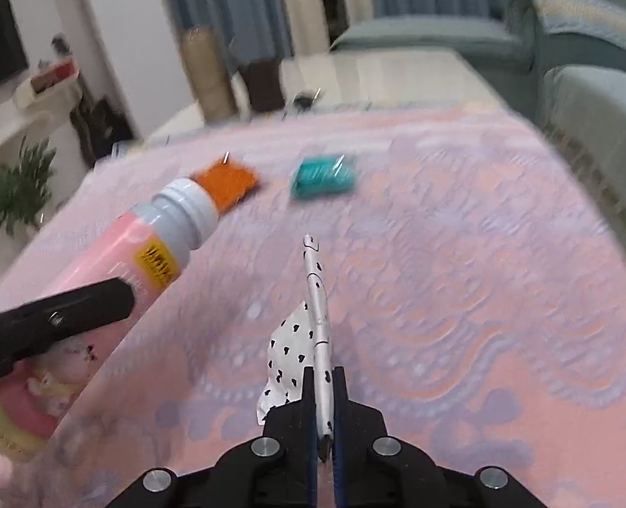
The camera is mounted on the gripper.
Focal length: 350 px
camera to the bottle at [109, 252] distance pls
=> Approximately 5.7 inches
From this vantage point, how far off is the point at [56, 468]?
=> Approximately 5.8 inches
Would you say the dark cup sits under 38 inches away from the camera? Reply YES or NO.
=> YES
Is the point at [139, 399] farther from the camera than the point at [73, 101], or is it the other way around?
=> The point at [73, 101]
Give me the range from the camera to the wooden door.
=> Not in the image
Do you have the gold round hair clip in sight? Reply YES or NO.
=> NO
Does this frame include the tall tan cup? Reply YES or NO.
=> YES
